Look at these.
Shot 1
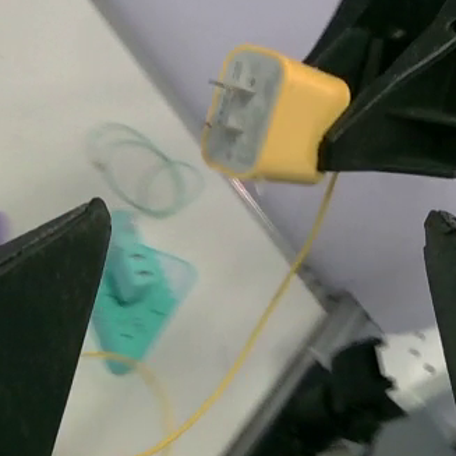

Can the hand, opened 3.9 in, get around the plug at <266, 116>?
yes
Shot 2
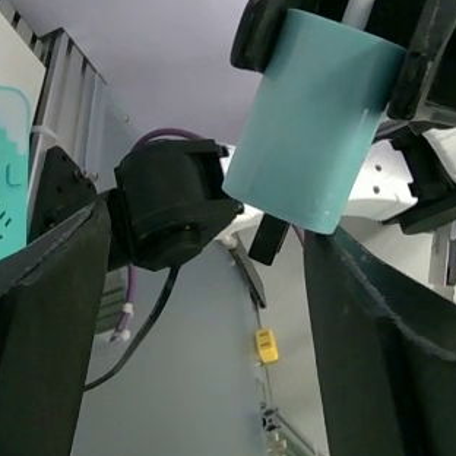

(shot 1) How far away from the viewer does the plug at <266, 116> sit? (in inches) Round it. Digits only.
7
